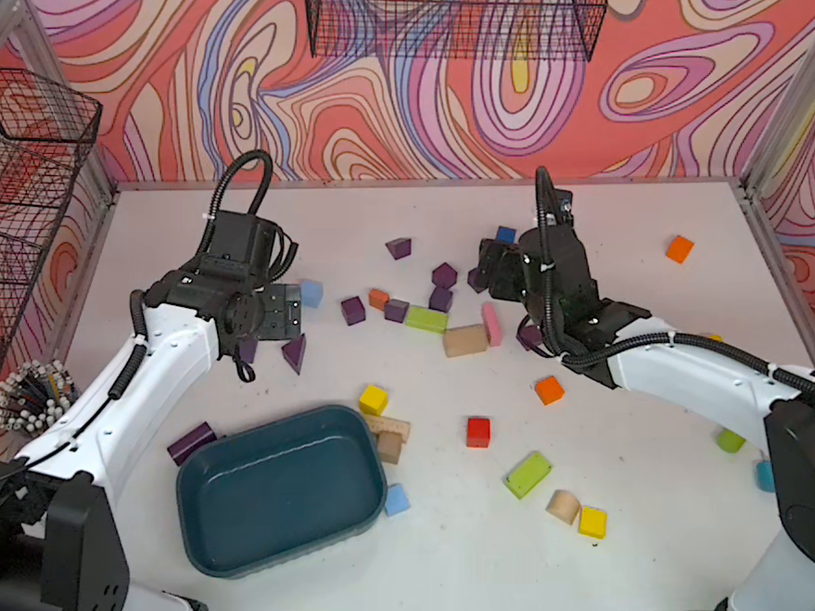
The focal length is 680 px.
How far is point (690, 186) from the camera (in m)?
1.252
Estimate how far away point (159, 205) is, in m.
1.248
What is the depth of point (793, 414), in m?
0.482
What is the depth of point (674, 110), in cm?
114.9
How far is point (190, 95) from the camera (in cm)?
112.3
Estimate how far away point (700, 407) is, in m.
0.574
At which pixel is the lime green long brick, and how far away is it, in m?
(435, 322), 1.040 m
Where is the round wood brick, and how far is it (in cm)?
(564, 504), 86.1 cm
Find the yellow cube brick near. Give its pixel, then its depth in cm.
(593, 524), 85.0 cm
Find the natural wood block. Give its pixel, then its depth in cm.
(461, 341), 101.7 cm
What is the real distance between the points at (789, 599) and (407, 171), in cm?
86.9
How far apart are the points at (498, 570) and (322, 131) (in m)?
0.738
